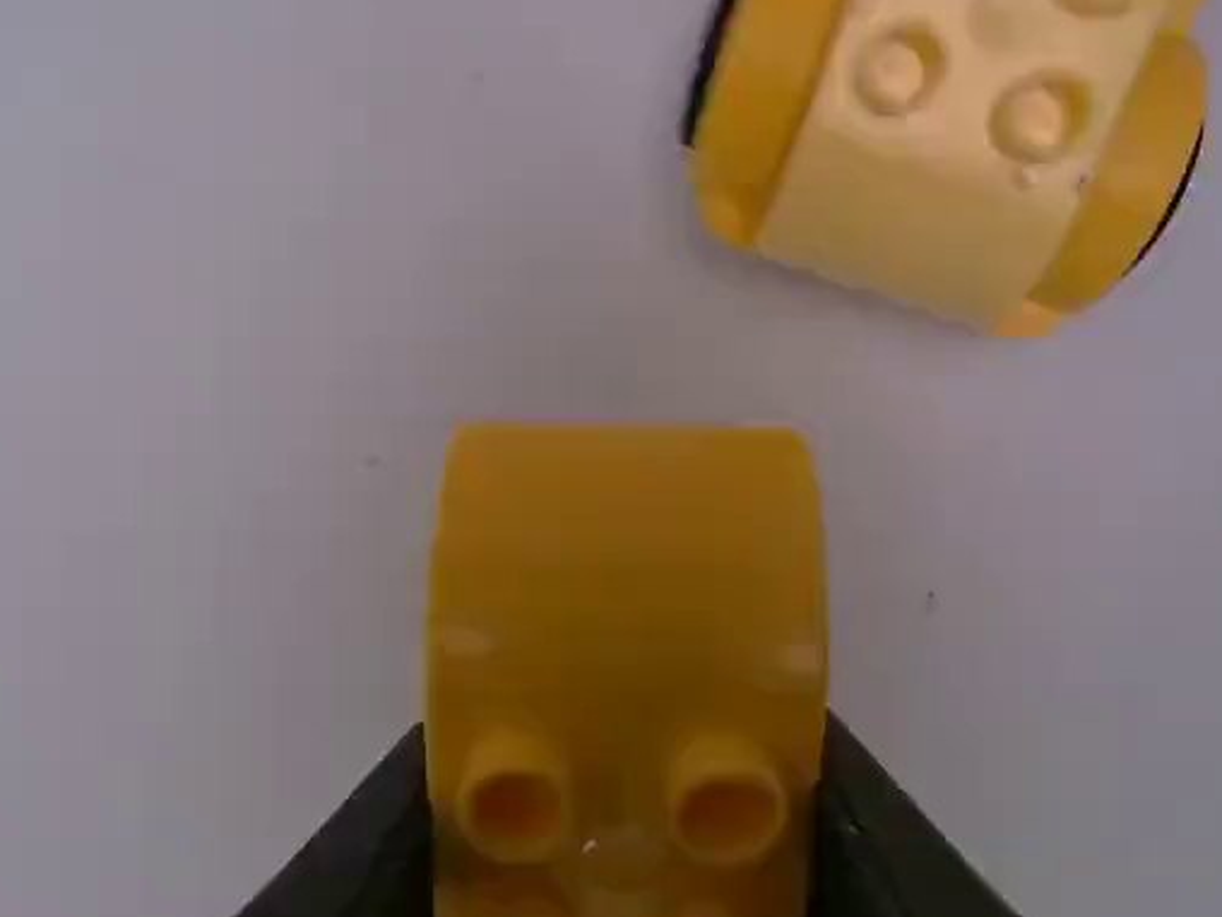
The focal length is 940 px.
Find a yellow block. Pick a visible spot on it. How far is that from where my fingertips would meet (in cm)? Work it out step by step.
Where the fingertips would meet: at (624, 764), depth ≈ 9.5 cm
Yellow block: at (629, 643), depth ≈ 7.5 cm
Forward = object depth - fingertip depth = 7.5 - 9.5 = -2.0 cm
Right of the fingertips ≈ 0.0 cm
Down from the fingertips ≈ -1.7 cm
Total distance = √(forward² + right² + down²) = √((-2.0)² + 0.0² + (-1.7)²) = 2.6 cm
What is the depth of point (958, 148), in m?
0.107
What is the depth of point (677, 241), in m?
0.150
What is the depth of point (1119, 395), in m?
0.146
